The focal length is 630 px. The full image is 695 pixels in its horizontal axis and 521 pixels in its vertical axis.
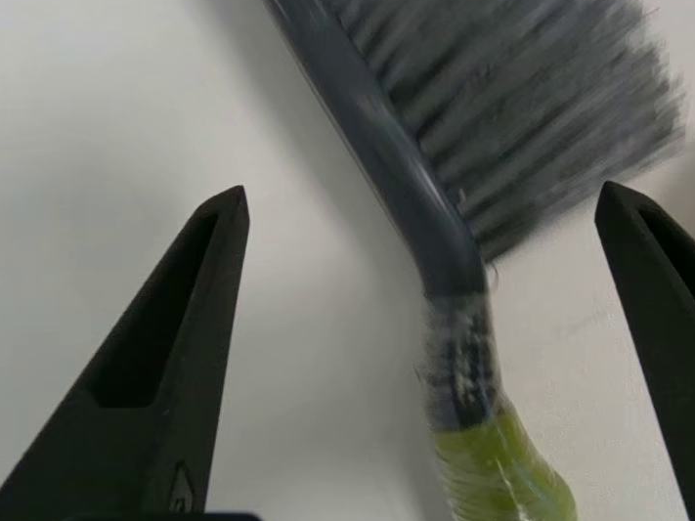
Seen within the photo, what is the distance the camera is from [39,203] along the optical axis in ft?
0.66

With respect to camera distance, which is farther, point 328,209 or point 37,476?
point 328,209

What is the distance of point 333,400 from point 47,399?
8.7 centimetres

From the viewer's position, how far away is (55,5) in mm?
209

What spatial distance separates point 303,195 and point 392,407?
67mm

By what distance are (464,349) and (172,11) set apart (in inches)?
5.58

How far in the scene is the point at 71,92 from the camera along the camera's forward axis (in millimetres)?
205

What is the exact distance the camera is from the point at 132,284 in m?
0.20

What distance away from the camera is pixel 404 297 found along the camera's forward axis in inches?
7.13

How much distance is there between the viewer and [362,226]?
0.18 m

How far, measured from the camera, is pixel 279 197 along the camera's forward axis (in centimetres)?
19.0

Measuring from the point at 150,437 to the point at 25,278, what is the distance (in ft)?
0.49

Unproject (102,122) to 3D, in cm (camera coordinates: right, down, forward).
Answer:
(-7.7, -4.4, 20.2)

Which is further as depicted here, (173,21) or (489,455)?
(173,21)

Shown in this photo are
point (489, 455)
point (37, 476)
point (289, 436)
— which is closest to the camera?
point (37, 476)

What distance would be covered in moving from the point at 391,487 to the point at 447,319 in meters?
0.06

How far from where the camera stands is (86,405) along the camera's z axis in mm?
78

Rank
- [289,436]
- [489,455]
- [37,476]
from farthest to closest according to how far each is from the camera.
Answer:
[289,436] > [489,455] > [37,476]

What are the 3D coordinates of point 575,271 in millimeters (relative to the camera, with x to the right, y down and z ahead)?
(64, 3, 174)

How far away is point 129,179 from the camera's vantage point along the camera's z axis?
19.9 centimetres

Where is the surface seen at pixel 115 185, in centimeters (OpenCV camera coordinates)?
(-7.2, -2.4, 19.9)

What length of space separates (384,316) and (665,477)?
87 millimetres

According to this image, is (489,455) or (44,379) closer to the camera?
(489,455)
